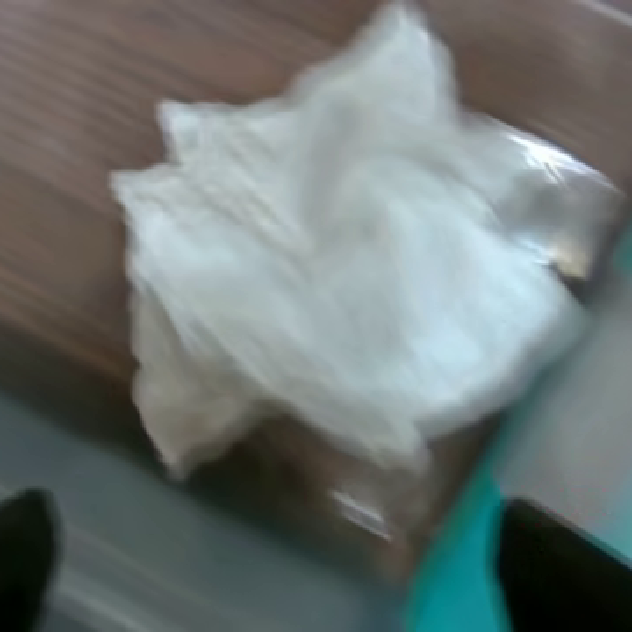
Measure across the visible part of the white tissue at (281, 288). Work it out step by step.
True size ≈ 14.3 cm
Opposite edges: (136, 352), (512, 187)
Size in the image = sqrt((512 - 136)^2 + (352 - 187)^2) = 411 px
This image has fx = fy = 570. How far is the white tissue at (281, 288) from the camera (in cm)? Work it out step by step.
Depth = focal length * true size / size in the image = 570 * 14.3 / 411 = 19.8 cm
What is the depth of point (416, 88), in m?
0.169
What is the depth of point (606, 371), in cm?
17.4
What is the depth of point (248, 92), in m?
0.217
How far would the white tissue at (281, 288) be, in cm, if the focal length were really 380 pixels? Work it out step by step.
Depth = focal length * true size / size in the image = 380 * 14.3 / 411 = 13.2 cm
